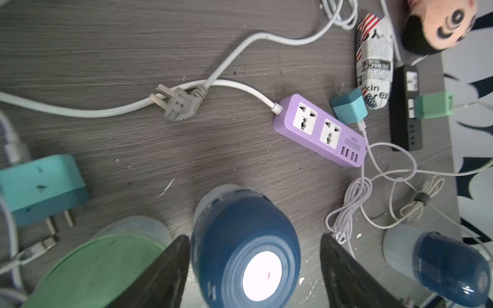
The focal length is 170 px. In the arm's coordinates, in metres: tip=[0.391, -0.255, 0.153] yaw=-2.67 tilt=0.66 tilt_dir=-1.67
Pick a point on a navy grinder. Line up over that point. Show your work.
Navy grinder: at (245, 248)
Where the gripper would land: (239, 231)
Gap right in the picture ≈ 0.003 m
Gap up in the picture ≈ -0.009 m
Picture right, in the arm's axes = (cos(yaw), sin(yaw)) = (cos(-2.67), sin(-2.67)) = (-0.891, -0.454)
Picture up, in the arm's axes = (-sin(yaw), cos(yaw)) = (0.454, -0.891)
Move = gap right * picture right + gap up * picture up = 0.003 * (-0.891, -0.454) + (-0.009) * (0.454, -0.891) = (-0.007, 0.007) m
New position = tip + move = (0.391, -0.255) + (-0.007, 0.007) = (0.384, -0.248) m
Distance to move = sqrt((-0.007)^2 + 0.007^2) = 0.010 m
Lined up to begin with (within 0.02 m)? 0.010 < 0.02, so yes
